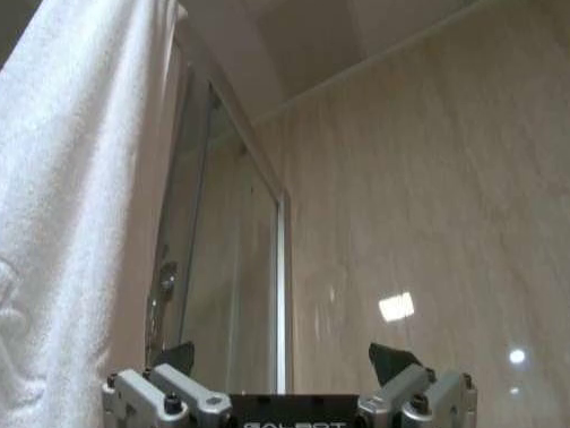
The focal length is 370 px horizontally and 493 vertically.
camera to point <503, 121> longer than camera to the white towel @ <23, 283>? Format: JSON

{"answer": true}

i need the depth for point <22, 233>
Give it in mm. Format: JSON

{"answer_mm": 353}

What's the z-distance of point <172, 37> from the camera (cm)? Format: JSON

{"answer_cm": 72.0}

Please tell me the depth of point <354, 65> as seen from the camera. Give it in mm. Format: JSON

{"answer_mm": 1286}

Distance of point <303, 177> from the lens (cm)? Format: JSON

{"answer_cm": 120.1}

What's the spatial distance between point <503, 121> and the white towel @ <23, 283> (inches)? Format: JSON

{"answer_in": 41.9}

